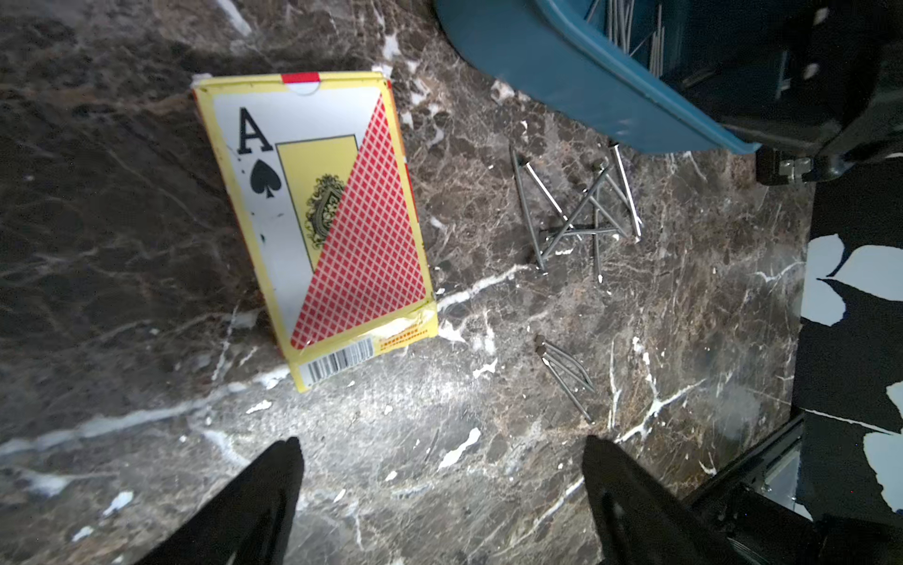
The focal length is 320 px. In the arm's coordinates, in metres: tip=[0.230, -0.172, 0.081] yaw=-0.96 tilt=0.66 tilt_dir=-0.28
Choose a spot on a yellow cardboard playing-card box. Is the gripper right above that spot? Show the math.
Yellow cardboard playing-card box: pixel (305, 132)
Going straight down, the gripper lands at: (371, 377)
Gap right in the picture: about -0.029 m
Gap up in the picture: about 0.097 m
Picture right, in the arm's axes = (cos(yaw), sin(yaw)) = (cos(-0.96), sin(-0.96)) = (0.574, -0.819)
Picture up, in the arm's axes = (-sin(yaw), cos(yaw)) = (0.819, 0.574)
Move = gap right * picture right + gap up * picture up = -0.029 * (0.574, -0.819) + 0.097 * (0.819, 0.574) = (0.063, 0.079) m
Target = tip + move = (0.230, -0.172) + (0.063, 0.079) = (0.293, -0.093) m
Length of the move = sqrt(0.063^2 + 0.079^2) = 0.101 m
Lined up (within 0.02 m)? 0.101 >= 0.02, so no
